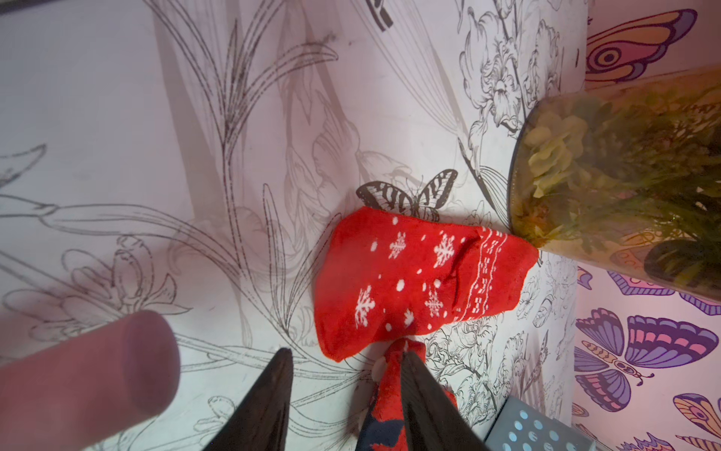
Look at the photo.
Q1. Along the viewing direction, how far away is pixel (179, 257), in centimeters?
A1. 9.7 cm.

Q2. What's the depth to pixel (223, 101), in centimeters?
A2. 9.6 cm.

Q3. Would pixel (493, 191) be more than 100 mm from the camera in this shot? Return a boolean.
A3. True

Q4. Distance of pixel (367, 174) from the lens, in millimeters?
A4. 141 mm.

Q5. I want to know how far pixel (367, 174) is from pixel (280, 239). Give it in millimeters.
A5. 58 mm.

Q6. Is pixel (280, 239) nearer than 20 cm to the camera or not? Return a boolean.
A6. True

